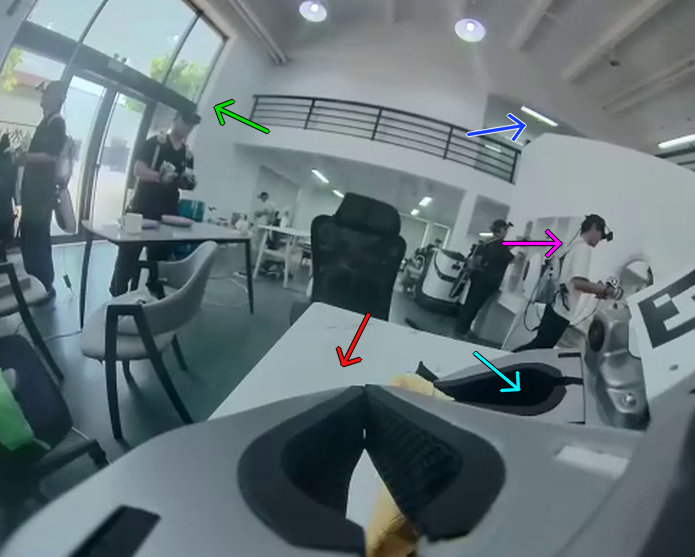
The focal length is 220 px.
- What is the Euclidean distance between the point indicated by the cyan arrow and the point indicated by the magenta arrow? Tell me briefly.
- Roughly 2.90 meters.
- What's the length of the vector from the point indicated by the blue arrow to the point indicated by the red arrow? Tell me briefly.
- Around 6.09 meters, point to point.
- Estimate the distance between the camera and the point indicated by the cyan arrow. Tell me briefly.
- Depth: 0.12 meters.
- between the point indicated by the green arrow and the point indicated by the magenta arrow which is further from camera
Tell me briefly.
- The point indicated by the green arrow.
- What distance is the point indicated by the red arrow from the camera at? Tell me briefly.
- Close to 0.38 meters.
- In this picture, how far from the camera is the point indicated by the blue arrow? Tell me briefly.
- 3.39 meters or so.
